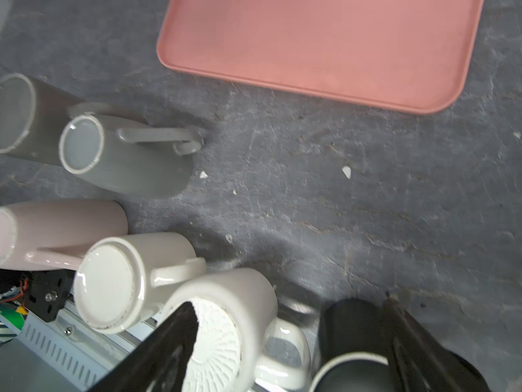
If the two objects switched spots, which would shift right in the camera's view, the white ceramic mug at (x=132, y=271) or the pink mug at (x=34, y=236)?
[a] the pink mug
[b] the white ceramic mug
a
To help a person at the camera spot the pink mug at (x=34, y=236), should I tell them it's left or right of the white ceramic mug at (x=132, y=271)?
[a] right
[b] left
b
